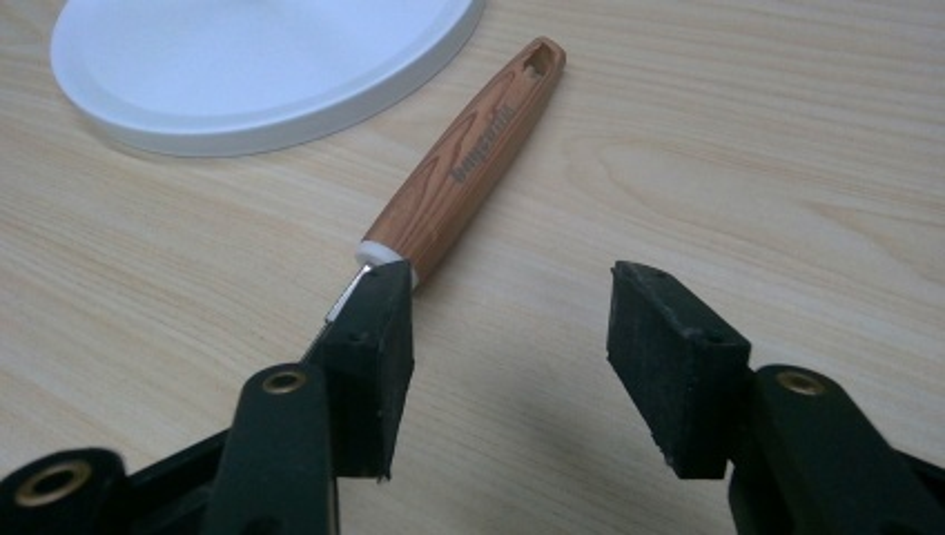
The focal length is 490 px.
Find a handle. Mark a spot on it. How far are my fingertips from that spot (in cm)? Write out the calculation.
Where the fingertips would meet: pixel (509, 304), depth ≈ 11.2 cm
Handle: pixel (422, 221), depth ≈ 14.1 cm
Ahead = object depth - fingertip depth = 14.1 - 11.2 = 2.9 cm
Right of the fingertips ≈ -2.3 cm
Down from the fingertips ≈ -2.2 cm
Distance = sqrt(ahead^2 + right^2 + down^2) = sqrt(2.9^2 + (-2.3)^2 + (-2.2)^2) = 4.3 cm
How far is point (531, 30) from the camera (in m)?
0.216
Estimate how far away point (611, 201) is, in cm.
16.5
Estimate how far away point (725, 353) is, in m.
0.068
